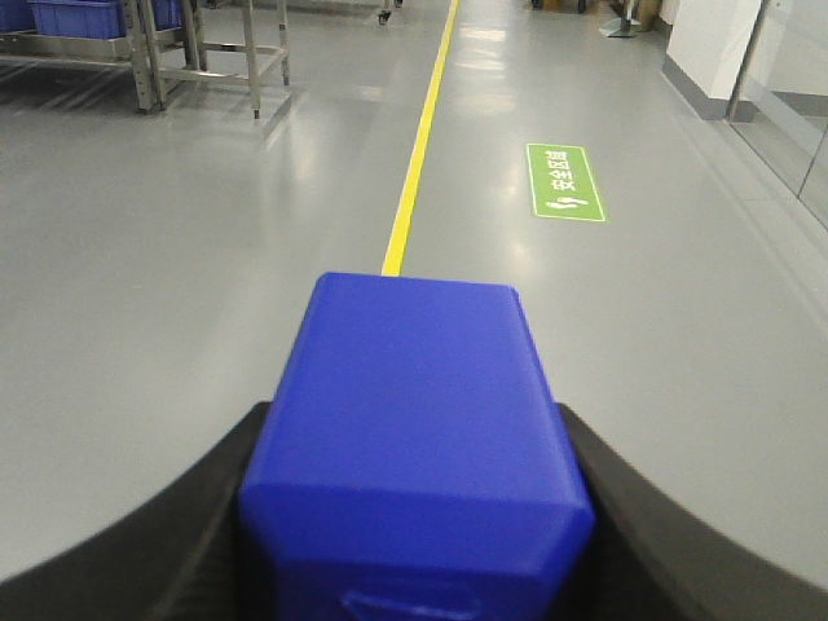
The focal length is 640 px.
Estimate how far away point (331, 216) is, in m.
2.29
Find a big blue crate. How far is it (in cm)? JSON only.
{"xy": [9, 22], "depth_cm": 284.6}
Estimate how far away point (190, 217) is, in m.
2.23
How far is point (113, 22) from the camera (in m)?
2.79
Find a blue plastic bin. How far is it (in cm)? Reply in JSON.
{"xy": [412, 490], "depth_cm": 8.5}
